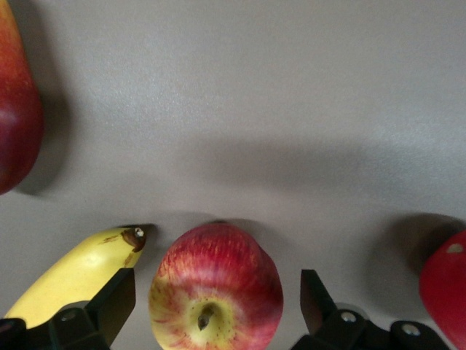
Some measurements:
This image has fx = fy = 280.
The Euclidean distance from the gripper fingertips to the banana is 84 millimeters.
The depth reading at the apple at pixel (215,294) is 132 millimeters.
